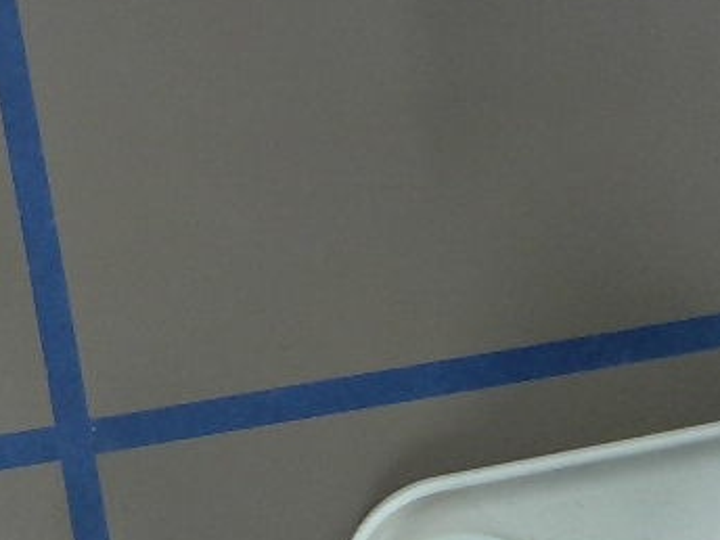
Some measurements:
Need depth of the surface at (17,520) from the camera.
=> 10.9 inches
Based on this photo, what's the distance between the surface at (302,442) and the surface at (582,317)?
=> 3.5 inches
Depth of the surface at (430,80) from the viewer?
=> 11.0 inches
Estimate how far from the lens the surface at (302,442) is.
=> 11.1 inches
